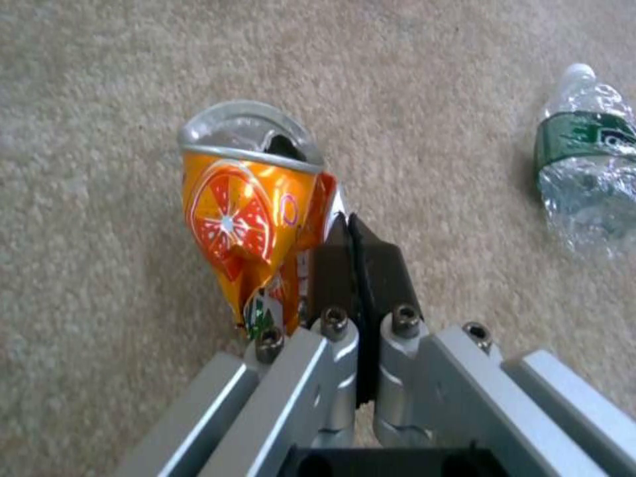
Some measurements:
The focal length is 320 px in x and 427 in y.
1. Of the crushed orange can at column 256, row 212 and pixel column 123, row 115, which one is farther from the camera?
pixel column 123, row 115
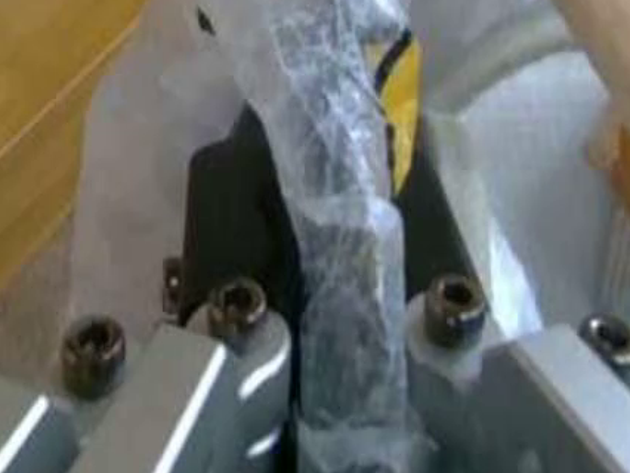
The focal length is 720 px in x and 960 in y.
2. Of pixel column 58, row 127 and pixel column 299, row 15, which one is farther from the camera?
pixel column 58, row 127
